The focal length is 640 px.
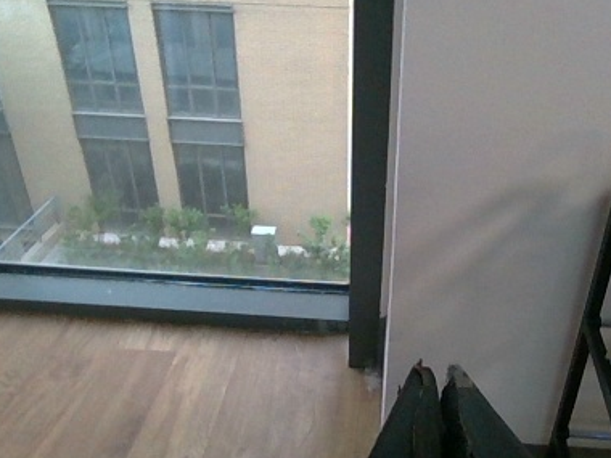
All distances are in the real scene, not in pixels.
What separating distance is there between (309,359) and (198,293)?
0.26 m

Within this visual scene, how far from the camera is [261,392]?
102.0 cm

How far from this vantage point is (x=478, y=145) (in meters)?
0.56

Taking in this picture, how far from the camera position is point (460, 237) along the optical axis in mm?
610

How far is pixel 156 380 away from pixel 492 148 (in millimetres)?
725

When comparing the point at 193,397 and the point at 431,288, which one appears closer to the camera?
the point at 431,288

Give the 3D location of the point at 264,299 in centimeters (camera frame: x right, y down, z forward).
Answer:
(-7.3, 13.1, 119.3)

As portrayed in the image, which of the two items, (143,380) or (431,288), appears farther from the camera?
(143,380)

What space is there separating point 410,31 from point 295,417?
2.097 feet

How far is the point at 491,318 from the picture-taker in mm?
654

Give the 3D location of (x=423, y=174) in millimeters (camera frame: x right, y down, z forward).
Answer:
(109, -50, 584)

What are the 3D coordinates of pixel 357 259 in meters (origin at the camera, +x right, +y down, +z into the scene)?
(0.074, 0.043, 0.899)

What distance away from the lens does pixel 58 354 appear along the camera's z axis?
45.19 inches

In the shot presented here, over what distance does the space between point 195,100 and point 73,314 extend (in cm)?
47.9

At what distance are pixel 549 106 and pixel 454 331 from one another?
0.26 metres

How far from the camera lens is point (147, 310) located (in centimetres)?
119.5

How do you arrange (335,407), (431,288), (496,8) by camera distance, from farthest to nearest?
1. (335,407)
2. (431,288)
3. (496,8)

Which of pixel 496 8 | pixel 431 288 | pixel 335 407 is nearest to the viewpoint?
pixel 496 8

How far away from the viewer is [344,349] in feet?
3.60

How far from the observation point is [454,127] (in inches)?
21.92

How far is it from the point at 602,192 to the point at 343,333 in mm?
651

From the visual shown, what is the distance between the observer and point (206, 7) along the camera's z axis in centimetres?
95.5

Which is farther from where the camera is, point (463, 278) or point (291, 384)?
point (291, 384)
